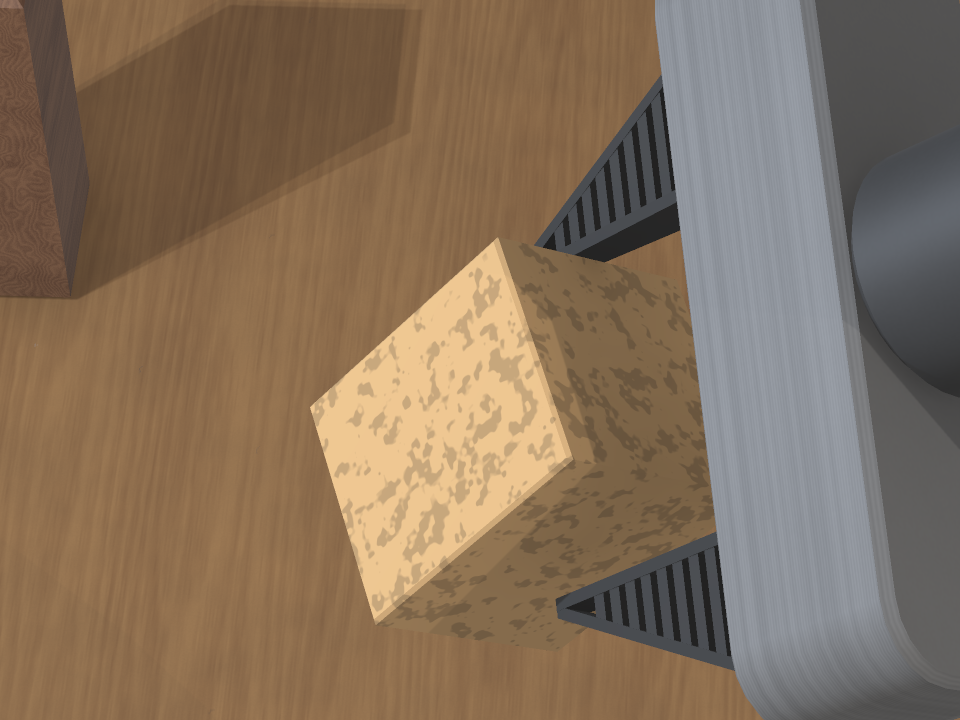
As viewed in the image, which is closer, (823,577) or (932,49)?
(823,577)

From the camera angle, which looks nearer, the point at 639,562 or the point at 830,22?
the point at 830,22

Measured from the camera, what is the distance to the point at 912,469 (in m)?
0.693

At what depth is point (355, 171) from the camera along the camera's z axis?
6.768ft

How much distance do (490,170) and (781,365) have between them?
4.464 feet

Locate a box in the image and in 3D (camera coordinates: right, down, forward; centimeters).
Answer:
(519, 444), at (0.8, 1.6, 74.9)

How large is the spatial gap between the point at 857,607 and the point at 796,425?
0.037 m

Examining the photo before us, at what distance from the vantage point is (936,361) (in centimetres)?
69.3

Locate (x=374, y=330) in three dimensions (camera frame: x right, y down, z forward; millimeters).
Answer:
(-53, -15, 1992)

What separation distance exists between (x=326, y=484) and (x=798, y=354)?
1236 mm

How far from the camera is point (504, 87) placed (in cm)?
209.9

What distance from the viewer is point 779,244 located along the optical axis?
71.0 centimetres

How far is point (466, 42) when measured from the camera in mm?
2122

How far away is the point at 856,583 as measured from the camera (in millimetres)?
683

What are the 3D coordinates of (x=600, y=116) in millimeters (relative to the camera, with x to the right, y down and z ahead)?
(64, -129, 2084)

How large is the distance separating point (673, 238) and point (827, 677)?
1.343 metres

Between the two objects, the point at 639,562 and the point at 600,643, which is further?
the point at 600,643

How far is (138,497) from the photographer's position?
6.323ft
